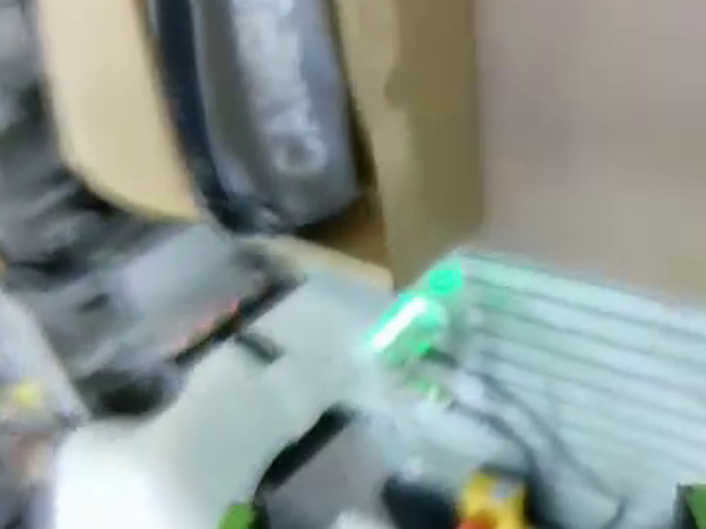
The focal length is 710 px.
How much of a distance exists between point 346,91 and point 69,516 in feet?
1.413

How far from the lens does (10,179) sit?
1.892 meters

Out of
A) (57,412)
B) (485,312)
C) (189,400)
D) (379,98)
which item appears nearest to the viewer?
(379,98)

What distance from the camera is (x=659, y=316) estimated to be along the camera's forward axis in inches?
21.65

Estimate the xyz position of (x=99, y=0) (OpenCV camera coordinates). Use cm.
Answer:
(-17.7, -18.3, 45.0)

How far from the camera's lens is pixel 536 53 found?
34.8 centimetres

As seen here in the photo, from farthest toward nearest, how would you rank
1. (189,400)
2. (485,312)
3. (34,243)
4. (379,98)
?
(34,243) → (485,312) → (189,400) → (379,98)

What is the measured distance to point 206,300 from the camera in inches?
94.58

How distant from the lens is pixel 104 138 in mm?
551

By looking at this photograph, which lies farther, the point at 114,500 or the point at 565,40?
the point at 114,500

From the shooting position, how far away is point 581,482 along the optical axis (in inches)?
28.31

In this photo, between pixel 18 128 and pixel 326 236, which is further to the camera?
pixel 18 128

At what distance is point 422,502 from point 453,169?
666 mm

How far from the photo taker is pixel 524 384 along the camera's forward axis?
707 mm

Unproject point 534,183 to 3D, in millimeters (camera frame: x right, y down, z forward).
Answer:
(101, -47, 393)

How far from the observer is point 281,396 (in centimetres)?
63.3

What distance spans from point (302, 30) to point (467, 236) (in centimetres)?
15.9

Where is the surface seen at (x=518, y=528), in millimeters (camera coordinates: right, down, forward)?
(187, 301, 762)

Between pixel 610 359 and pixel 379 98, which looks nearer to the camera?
pixel 379 98

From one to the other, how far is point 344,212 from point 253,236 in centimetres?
6.3

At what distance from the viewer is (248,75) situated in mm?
412

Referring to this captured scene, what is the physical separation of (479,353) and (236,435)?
0.271 m

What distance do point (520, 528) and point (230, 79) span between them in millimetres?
610
